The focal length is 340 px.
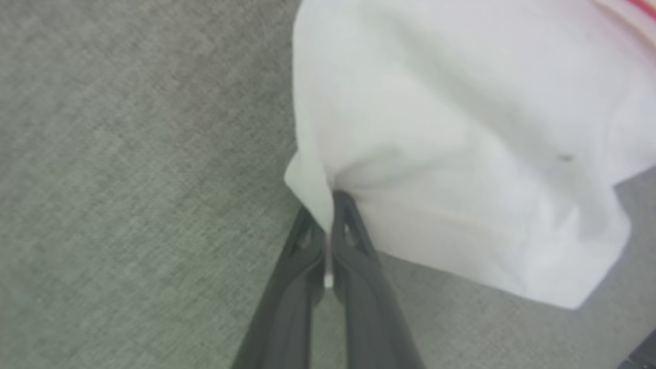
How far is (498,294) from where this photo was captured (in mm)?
112

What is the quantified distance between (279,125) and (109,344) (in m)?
0.078

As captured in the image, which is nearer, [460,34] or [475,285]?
[460,34]

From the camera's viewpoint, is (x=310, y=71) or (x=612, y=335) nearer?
(x=310, y=71)

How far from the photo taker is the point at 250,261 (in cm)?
9.5

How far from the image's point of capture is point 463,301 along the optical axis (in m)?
0.110

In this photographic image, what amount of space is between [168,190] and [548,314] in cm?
13.4

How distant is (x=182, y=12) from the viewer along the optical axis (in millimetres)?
82

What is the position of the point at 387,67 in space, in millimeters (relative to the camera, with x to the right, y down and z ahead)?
(16, -32, 90)

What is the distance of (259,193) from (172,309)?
0.136ft

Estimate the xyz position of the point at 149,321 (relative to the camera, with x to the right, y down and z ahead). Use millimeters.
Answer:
(-50, 38, 95)

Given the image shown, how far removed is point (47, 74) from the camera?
0.082 meters

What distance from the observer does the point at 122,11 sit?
8.1 cm

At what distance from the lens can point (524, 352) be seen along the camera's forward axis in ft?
0.396

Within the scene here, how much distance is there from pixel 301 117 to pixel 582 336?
13.6 centimetres

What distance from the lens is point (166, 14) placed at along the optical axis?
82 mm

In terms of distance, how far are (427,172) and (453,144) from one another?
0.011m

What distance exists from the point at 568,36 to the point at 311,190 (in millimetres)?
85

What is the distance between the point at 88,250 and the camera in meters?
0.090

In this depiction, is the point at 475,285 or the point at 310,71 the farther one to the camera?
the point at 475,285

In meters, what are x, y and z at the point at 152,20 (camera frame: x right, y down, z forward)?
(-0.043, -0.040, 0.082)
